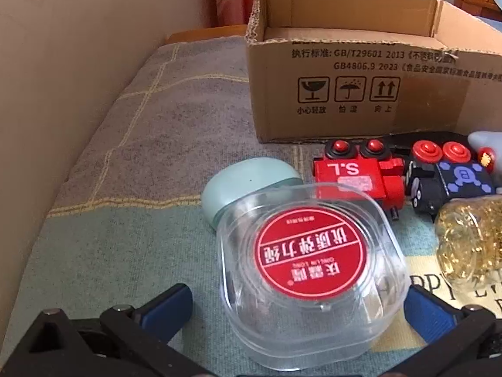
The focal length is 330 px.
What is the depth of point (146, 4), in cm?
34.1
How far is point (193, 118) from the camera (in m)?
0.25
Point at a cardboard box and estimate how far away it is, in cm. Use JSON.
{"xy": [342, 61], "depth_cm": 18.5}
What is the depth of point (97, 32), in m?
0.24
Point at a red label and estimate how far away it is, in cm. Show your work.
Location: (308, 252)
Endpoints: (254, 253), (366, 253)
Apparent size = 366 - 254 = 112 px
True size ≈ 4.6 cm
Depth = focal length · true size / apparent size = 330 · 4.6 / 112 = 13.6 cm
